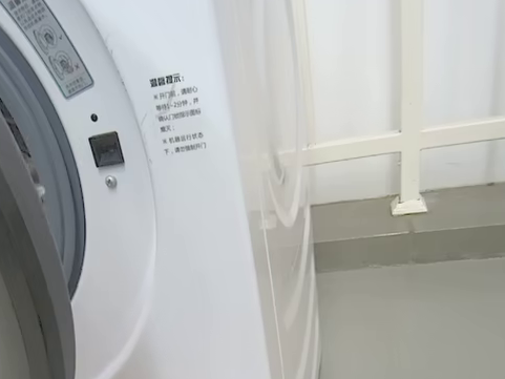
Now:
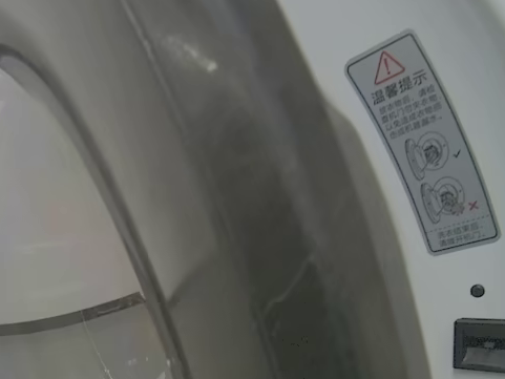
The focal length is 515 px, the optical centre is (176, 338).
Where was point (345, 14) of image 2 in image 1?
out of view
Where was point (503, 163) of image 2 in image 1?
[82, 40]
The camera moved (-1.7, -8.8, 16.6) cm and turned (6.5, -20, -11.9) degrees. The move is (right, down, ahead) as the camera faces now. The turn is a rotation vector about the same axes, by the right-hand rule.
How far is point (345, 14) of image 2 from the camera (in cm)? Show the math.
Same point in image 1: out of view, so can't triangulate
Depth by eye ≈ 18.4 cm
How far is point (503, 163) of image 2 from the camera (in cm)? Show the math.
Same point in image 1: (82, 40)
Lens distortion: too large to triangulate
Depth by eye ≈ 17.1 cm
